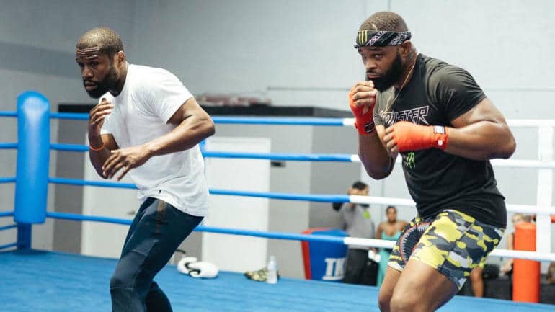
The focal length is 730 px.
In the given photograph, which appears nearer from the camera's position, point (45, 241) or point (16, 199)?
point (16, 199)

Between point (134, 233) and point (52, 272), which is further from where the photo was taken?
point (52, 272)

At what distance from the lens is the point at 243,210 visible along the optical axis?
8867mm

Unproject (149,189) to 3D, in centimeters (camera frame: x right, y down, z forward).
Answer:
(-48, 13, 275)

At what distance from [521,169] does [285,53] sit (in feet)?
11.4

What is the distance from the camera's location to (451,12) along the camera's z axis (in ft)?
29.2

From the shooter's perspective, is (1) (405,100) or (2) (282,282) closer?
(1) (405,100)

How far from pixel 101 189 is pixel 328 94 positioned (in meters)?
3.32

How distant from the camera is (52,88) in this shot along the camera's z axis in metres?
10.1

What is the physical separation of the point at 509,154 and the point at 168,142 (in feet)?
3.65

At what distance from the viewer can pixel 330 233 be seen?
24.5 feet

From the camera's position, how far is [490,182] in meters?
2.42

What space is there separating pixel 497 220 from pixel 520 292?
247 cm

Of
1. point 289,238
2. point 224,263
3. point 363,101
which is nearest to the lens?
point 363,101

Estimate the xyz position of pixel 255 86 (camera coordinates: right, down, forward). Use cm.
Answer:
(-31, -97, 1017)

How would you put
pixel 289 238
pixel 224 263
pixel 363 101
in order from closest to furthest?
1. pixel 363 101
2. pixel 289 238
3. pixel 224 263

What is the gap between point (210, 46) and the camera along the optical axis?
34.6 feet

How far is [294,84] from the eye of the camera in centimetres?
988

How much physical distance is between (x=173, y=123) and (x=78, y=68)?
328 inches

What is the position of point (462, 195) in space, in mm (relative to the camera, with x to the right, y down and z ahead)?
(604, 129, 2379)

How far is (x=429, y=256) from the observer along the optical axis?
7.41ft

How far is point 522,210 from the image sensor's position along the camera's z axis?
3.90 meters

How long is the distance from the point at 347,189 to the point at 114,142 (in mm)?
6592
